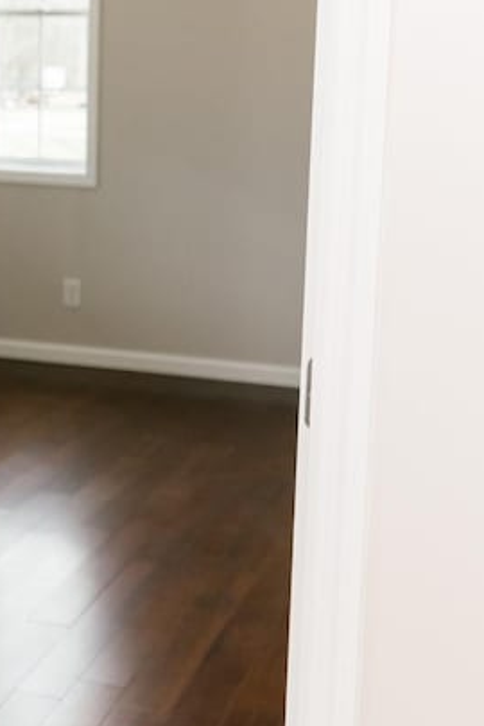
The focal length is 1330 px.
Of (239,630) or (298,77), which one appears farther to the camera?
(298,77)

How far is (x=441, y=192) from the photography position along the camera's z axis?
1327 mm

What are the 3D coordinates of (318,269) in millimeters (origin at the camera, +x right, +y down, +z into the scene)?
(79, -98, 1393)

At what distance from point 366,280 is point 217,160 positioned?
4686 millimetres

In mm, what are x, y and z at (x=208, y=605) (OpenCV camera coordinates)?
(-96, 667, 3748)

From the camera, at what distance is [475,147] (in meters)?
1.31

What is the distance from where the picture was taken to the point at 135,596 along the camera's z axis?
378 centimetres

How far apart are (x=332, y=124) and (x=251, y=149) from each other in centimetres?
462

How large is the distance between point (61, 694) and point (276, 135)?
3290 mm

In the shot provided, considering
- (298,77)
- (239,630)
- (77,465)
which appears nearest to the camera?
(239,630)

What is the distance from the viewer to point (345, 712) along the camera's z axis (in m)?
1.46

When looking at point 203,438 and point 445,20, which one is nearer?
point 445,20

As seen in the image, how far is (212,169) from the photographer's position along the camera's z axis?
19.6 ft

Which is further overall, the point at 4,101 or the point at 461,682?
the point at 4,101

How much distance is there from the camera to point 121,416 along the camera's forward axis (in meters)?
5.56

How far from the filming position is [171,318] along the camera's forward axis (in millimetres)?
6170

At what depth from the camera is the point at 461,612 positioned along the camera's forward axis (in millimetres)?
1411

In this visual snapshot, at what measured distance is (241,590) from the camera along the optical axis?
386 cm

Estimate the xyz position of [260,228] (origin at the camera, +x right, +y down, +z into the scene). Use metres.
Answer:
(0.08, -0.61, 5.97)

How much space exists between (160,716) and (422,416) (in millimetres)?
1927

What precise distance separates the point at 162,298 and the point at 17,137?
1.09 metres

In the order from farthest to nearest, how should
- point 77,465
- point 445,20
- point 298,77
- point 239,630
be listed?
point 298,77
point 77,465
point 239,630
point 445,20

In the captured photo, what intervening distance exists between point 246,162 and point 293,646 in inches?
179
